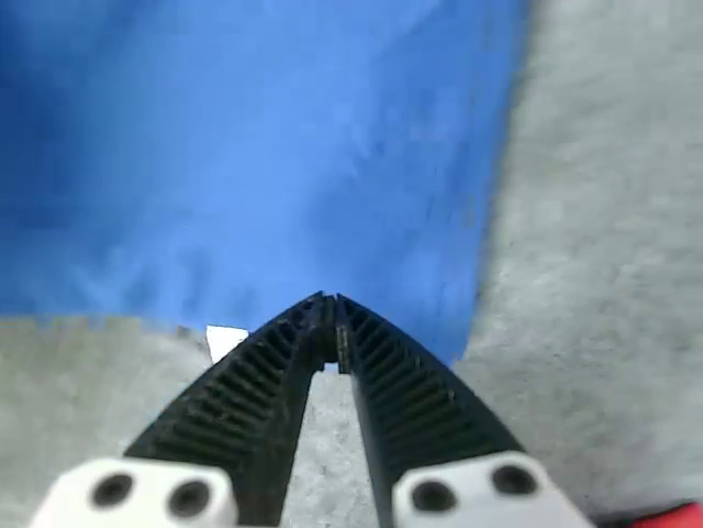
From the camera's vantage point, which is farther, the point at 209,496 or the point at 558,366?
the point at 558,366

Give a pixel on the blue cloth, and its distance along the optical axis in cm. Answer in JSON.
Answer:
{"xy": [264, 144], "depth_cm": 16.1}

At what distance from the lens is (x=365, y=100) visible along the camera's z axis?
153 millimetres

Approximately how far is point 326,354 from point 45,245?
12.1 cm

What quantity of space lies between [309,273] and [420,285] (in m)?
0.040

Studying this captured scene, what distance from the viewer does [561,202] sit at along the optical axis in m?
0.162

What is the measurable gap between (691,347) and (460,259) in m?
0.092

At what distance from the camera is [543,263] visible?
171 mm

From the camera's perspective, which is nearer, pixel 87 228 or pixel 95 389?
pixel 87 228

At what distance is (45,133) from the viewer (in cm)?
16.5

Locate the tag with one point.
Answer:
(224, 342)

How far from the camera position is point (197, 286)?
0.183 metres

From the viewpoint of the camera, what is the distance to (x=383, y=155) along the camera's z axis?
16.0 cm

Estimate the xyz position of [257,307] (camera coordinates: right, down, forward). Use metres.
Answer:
(-0.033, 0.019, 0.185)

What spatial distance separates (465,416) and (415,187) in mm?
89

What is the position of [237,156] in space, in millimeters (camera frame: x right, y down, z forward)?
(-35, -33, 163)

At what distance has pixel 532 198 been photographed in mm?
162

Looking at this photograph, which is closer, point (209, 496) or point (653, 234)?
point (209, 496)

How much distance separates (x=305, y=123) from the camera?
15.7 cm
